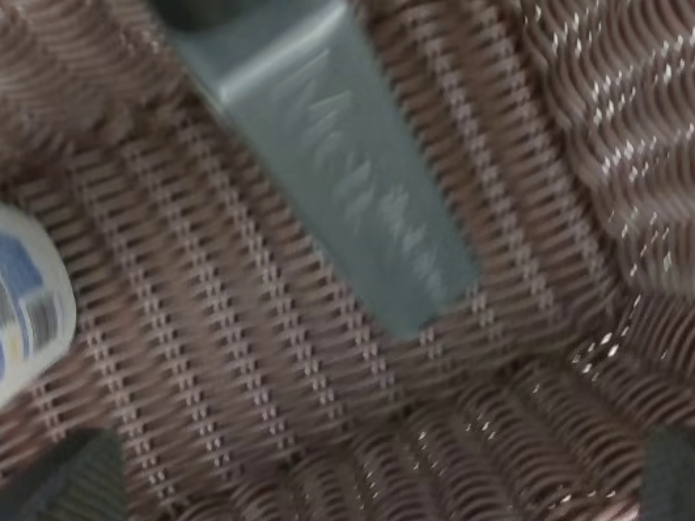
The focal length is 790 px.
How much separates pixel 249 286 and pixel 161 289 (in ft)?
0.093

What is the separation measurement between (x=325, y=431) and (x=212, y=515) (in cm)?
4.4

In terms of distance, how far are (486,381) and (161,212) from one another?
122 millimetres

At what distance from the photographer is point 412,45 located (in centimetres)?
26.0

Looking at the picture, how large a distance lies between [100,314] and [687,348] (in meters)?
0.182

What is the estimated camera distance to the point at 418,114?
261 millimetres

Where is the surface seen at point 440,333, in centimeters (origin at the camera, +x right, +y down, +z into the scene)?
(3.1, 2.4, 26.6)

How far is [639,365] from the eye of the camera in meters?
0.245

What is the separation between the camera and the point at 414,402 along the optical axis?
267mm

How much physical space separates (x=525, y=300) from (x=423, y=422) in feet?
0.174

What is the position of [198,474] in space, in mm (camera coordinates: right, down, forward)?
(-49, 70, 264)

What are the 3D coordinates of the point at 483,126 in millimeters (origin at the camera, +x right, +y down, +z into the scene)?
(45, -44, 262)

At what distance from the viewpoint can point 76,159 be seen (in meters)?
0.255

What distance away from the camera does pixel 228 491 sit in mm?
266

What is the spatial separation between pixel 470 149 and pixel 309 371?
0.298ft

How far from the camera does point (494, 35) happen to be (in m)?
0.261

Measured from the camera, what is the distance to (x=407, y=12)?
25.9 centimetres

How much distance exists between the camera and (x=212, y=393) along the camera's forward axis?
264 mm
